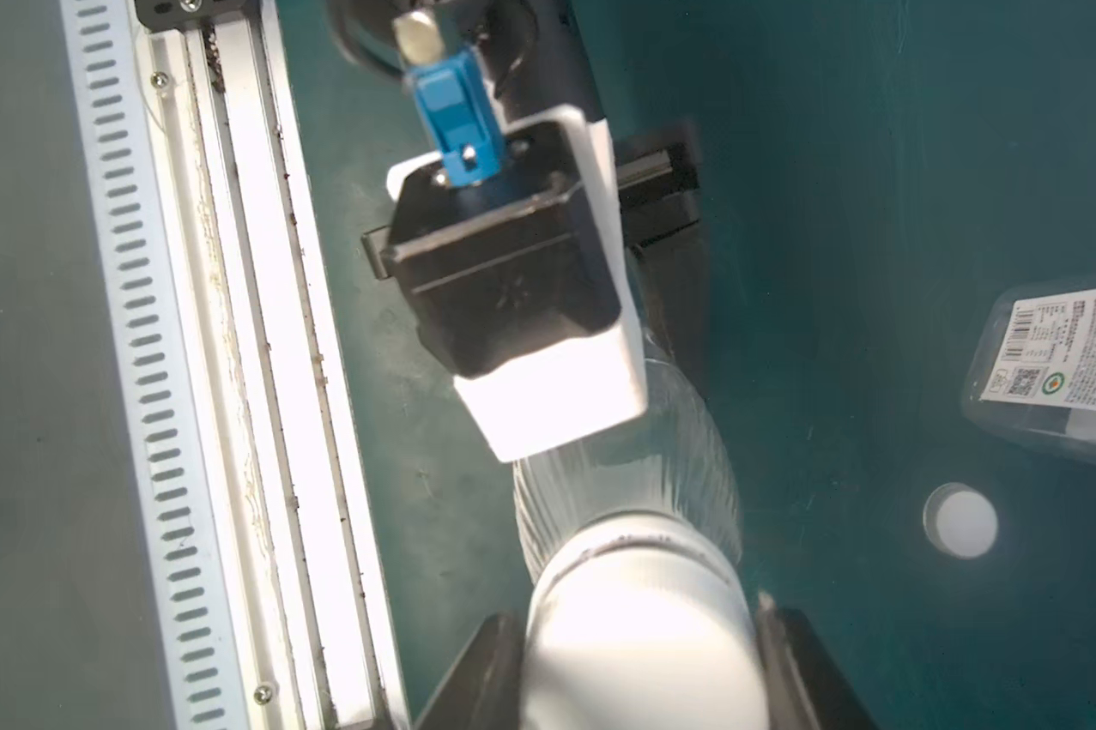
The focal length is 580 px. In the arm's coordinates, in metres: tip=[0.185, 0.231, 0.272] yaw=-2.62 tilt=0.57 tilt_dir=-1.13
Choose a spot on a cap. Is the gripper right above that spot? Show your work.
Cap: at (644, 718)
Spot straight below the gripper: (653, 655)
Gap right in the image ≈ -0.002 m
Gap up in the image ≈ -0.005 m
Image right, in the arm's axes = (cos(yaw), sin(yaw)) = (cos(-2.62), sin(-2.62)) = (-0.867, -0.498)
Image up, in the arm's axes = (-sin(yaw), cos(yaw)) = (0.498, -0.867)
Move = gap right × image right + gap up × image up = -0.002 × (-0.867, -0.498) + (-0.005) × (0.498, -0.867) = (-0.001, 0.005) m
Target = tip + move = (0.185, 0.231) + (-0.001, 0.005) = (0.184, 0.236) m
Distance to move = √((-0.001)² + 0.005²) = 0.005 m
Lined up (within 0.02 m)? 0.005 < 0.02, so yes
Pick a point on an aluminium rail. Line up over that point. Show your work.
Aluminium rail: at (224, 338)
Spot straight below the gripper: (653, 655)
Gap right in the image ≈ -0.238 m
Gap up in the image ≈ 0.067 m
Image right, in the arm's axes = (cos(yaw), sin(yaw)) = (cos(-2.62), sin(-2.62)) = (-0.867, -0.498)
Image up, in the arm's axes = (-sin(yaw), cos(yaw)) = (0.498, -0.867)
Move = gap right × image right + gap up × image up = -0.238 × (-0.867, -0.498) + 0.067 × (0.498, -0.867) = (0.240, 0.060) m
Target = tip + move = (0.185, 0.231) + (0.240, 0.060) = (0.425, 0.291) m
Distance to move = √(0.240² + 0.060²) = 0.247 m
Lined up before the move (within 0.02 m)? 0.247 ≥ 0.02, so no
